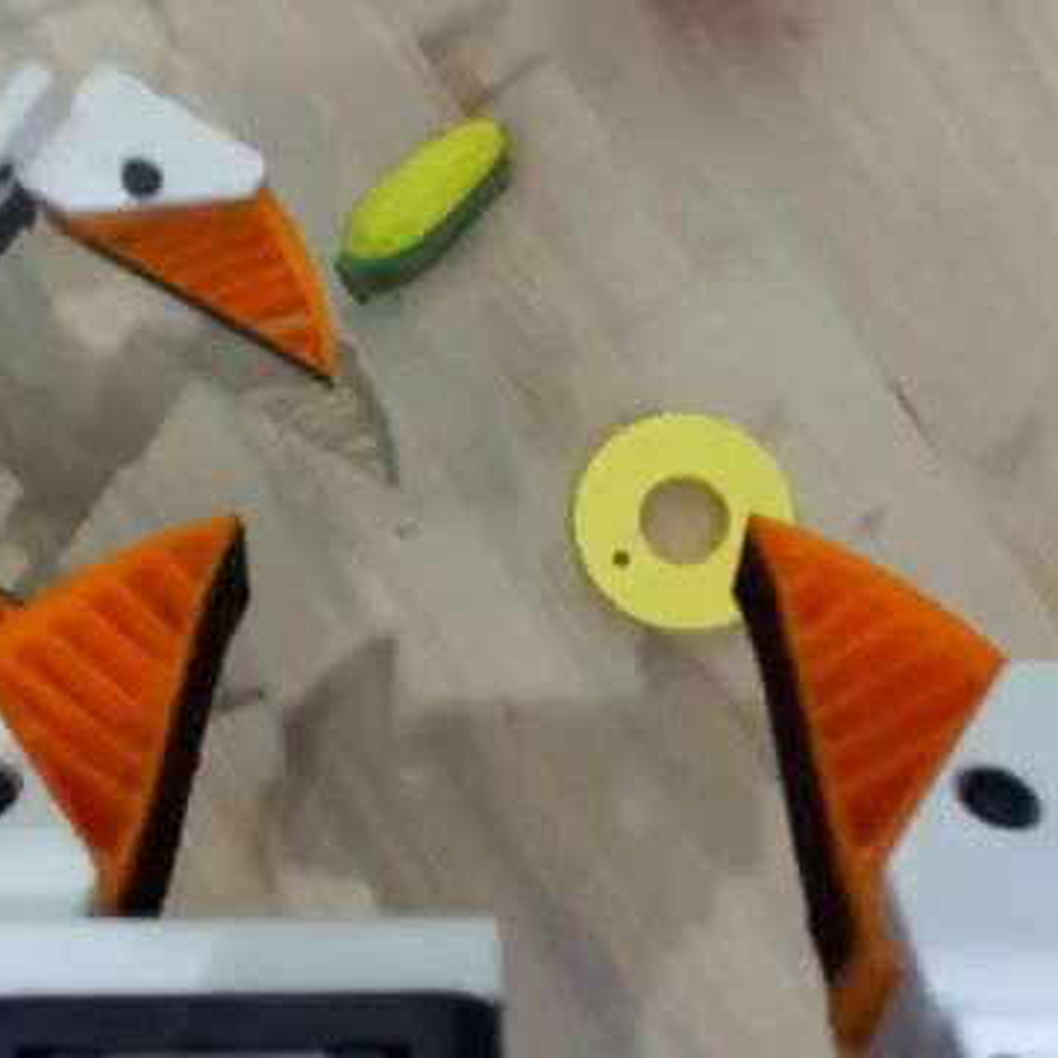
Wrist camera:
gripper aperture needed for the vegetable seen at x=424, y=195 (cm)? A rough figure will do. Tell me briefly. Measured across, the vegetable seen at x=424, y=195 comes to 4 cm.
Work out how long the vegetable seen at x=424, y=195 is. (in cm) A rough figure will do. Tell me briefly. The object referred to as the vegetable seen at x=424, y=195 is roughly 9 cm long.
